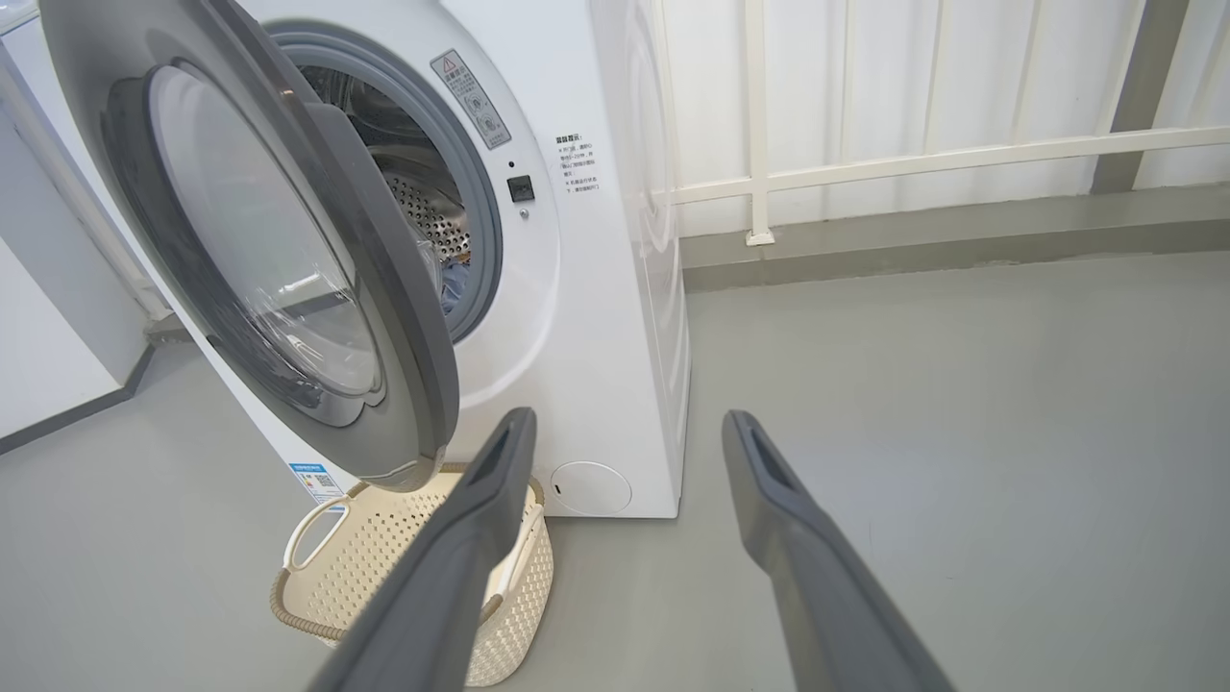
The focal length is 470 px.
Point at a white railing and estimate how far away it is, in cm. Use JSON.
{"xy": [1103, 142], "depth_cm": 92.1}
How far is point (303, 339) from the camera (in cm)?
51.1
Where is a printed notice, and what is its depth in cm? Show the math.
Location: (578, 164)
Edges: (572, 133), (582, 191)
Apparent size = √((582 - 572)² + (191 - 133)²) = 59 px
Actual size ≈ 4.5 cm
Depth = focal length × actual size / apparent size = 470 × 4.5 / 59 = 35.8 cm
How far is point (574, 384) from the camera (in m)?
0.512
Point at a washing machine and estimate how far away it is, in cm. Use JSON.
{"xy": [301, 131], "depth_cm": 22.4}
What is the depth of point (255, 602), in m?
0.635
